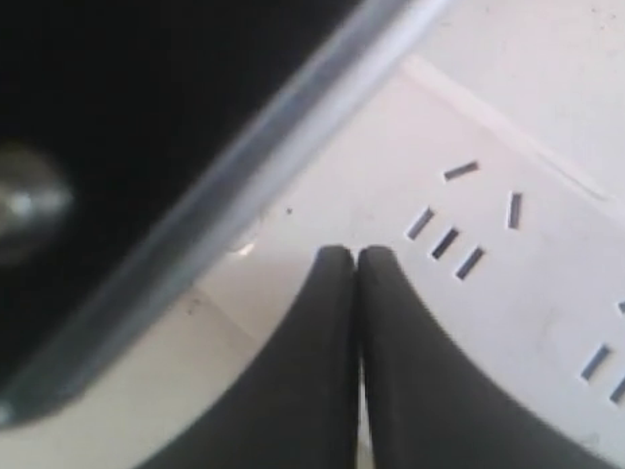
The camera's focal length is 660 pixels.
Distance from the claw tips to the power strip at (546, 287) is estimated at 63 mm.
